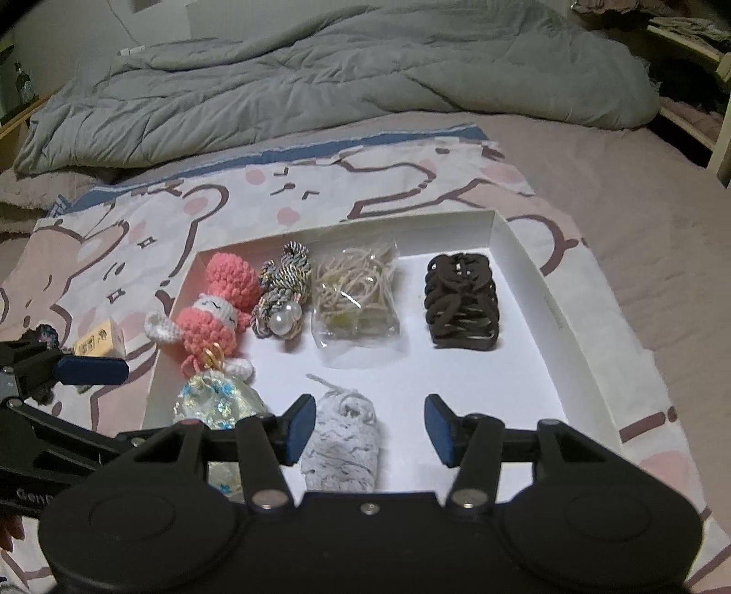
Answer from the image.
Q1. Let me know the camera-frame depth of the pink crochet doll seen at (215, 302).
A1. 264 mm

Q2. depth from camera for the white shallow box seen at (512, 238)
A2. 296 mm

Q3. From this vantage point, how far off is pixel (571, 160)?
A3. 514 mm

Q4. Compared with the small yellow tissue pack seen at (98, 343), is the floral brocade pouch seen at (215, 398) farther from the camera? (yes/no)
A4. no

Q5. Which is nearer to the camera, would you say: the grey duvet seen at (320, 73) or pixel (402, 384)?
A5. pixel (402, 384)

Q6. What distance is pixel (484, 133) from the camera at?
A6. 561 mm

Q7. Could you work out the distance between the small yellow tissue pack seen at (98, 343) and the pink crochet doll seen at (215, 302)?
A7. 159 mm

